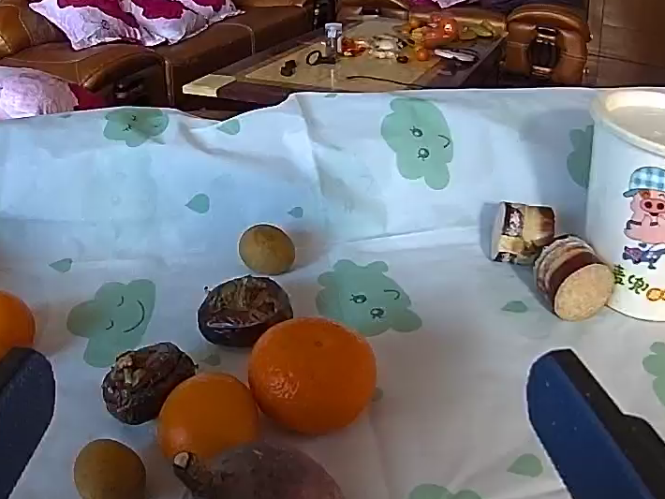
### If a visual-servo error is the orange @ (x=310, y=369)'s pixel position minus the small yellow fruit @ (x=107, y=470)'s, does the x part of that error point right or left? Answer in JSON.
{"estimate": "right"}

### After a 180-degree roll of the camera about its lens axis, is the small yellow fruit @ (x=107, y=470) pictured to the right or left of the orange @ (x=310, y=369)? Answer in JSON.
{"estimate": "right"}

